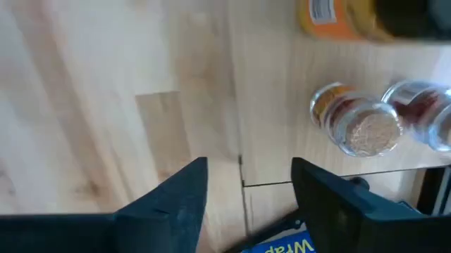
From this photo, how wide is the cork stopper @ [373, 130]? Approximately 3.3 centimeters.
